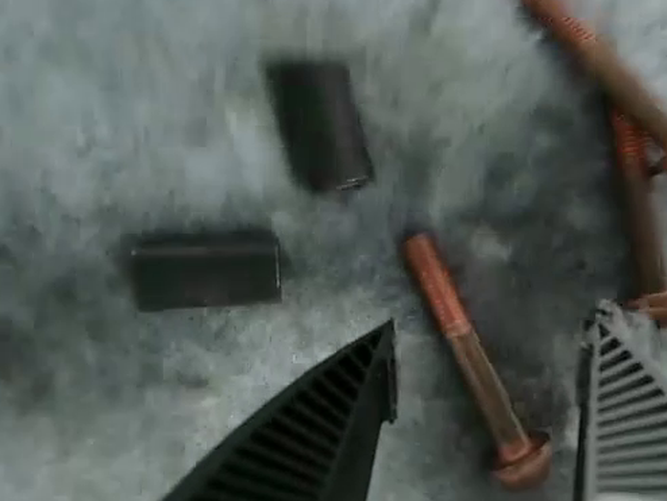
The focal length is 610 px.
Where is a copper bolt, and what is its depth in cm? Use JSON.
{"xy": [463, 351], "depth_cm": 17.9}
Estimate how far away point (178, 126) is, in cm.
17.3
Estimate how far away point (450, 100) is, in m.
0.193
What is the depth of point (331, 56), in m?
0.186
